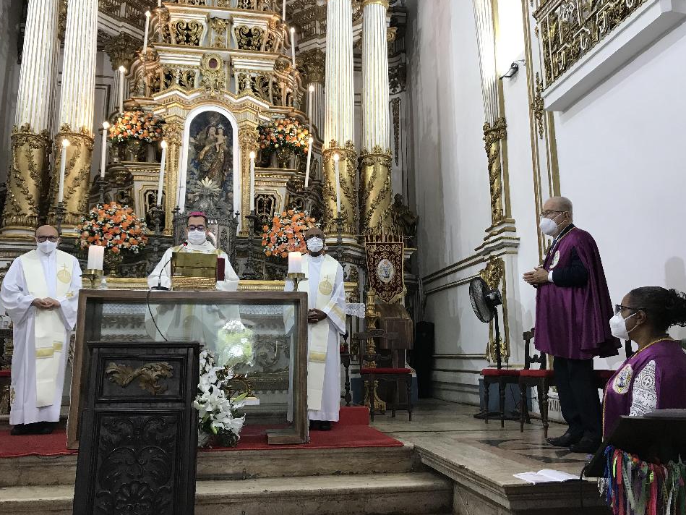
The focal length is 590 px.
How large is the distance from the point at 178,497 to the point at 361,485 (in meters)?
1.37

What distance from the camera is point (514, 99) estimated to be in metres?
7.12

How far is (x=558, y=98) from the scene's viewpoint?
573 cm

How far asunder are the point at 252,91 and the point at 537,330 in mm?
6764

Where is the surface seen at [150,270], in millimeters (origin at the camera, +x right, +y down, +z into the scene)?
(-2590, 180, 8005)

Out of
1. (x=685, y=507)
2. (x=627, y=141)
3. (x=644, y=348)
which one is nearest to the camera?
(x=685, y=507)

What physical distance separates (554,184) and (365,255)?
323 cm

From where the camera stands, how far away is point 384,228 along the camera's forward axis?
8.92 metres

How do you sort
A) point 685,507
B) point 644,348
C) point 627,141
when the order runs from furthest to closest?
point 627,141 > point 644,348 > point 685,507

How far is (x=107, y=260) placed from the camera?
760cm

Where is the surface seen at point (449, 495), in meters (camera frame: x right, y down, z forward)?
(0.65, 1.46, 3.63)

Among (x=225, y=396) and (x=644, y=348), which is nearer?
(x=644, y=348)

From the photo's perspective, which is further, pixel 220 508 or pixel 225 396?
pixel 225 396

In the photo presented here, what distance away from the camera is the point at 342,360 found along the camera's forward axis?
22.4 ft

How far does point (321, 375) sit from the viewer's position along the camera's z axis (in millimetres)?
5067

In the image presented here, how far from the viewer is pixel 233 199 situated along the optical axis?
8.74 meters

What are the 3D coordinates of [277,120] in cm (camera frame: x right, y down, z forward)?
(-103, -218, 943)

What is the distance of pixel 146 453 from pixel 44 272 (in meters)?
3.36

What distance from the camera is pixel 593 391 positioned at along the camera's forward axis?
384cm

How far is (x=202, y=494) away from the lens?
3.39m

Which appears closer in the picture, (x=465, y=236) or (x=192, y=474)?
(x=192, y=474)

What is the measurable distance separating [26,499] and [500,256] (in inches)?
213

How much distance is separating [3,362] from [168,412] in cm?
445
